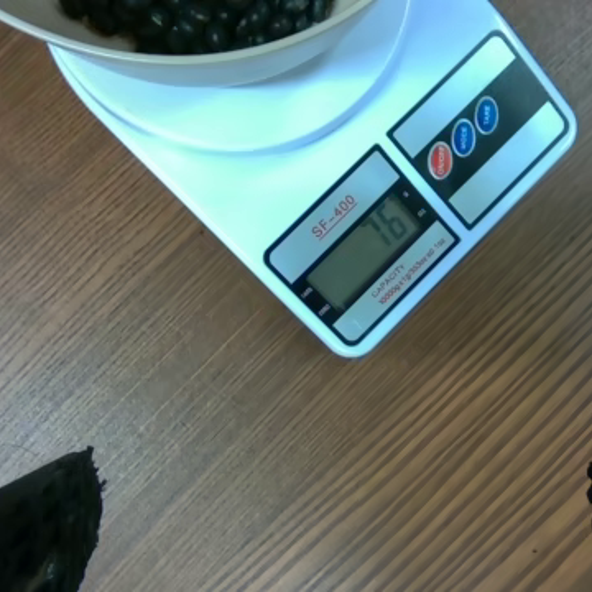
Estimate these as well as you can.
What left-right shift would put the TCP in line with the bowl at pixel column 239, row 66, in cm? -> 3.1 cm left
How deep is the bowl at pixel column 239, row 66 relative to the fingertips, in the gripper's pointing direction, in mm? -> about 83 mm
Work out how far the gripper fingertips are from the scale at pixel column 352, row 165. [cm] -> about 15.3 cm
